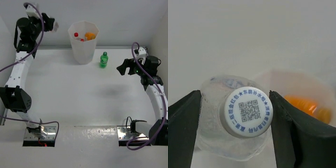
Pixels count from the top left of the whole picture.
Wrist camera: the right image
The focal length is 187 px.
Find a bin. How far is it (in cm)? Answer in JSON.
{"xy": [297, 83], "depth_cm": 49.3}
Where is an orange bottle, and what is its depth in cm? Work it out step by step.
Position in the image: (309, 106)
Edges: (286, 95), (330, 118)
Span in the image = sqrt((330 - 286)**2 + (118 - 95)**2) = 50 px
Real span ~ 12.6 cm
Depth = focal length * real span / span in the image = 187 * 12.6 / 50 = 47.1 cm
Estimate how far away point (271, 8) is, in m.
0.45
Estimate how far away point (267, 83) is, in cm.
49.8
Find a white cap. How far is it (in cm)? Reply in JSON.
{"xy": [248, 111], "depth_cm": 10.7}
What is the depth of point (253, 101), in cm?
11.0
